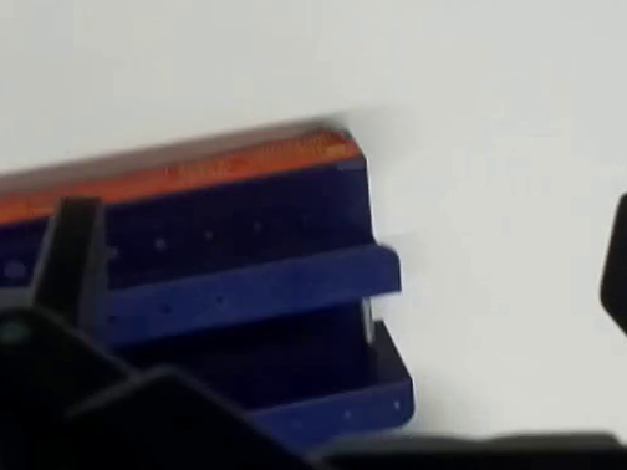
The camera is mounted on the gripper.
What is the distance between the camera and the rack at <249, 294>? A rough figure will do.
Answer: 0.38 meters
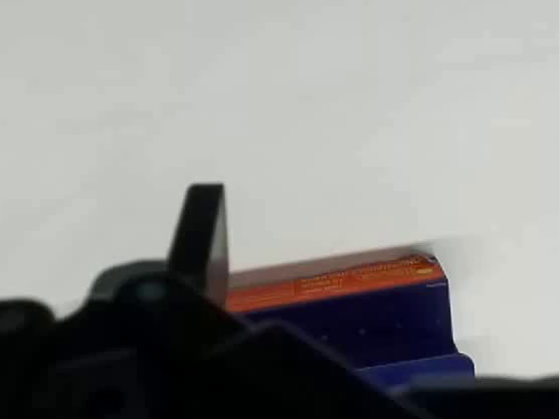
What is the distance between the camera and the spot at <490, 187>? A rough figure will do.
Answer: 0.41 meters
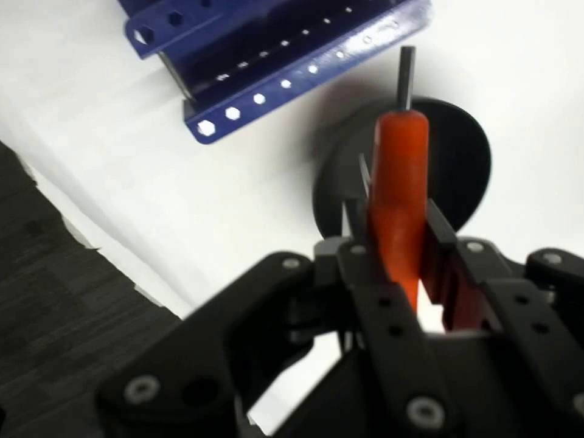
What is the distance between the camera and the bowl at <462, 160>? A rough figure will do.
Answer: 0.36 meters
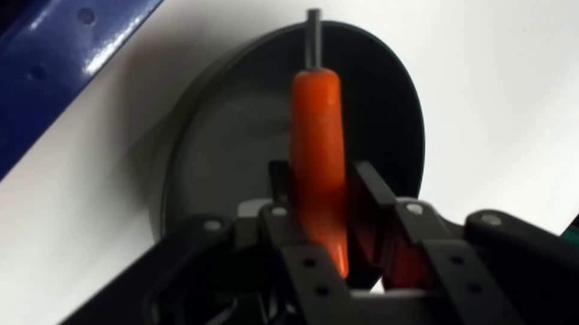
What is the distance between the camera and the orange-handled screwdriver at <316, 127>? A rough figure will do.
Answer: 0.15 meters
